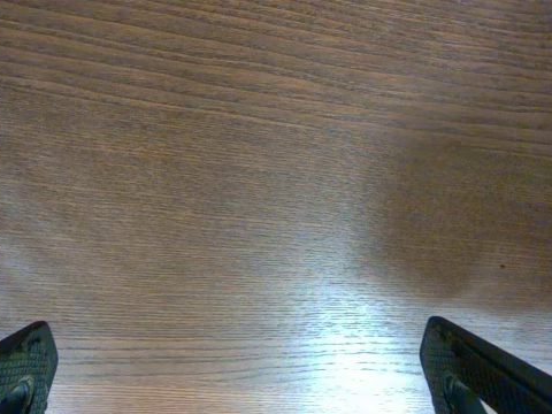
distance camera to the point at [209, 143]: 18.7 cm
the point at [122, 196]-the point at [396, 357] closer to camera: the point at [122, 196]
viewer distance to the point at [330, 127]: 19.5 cm
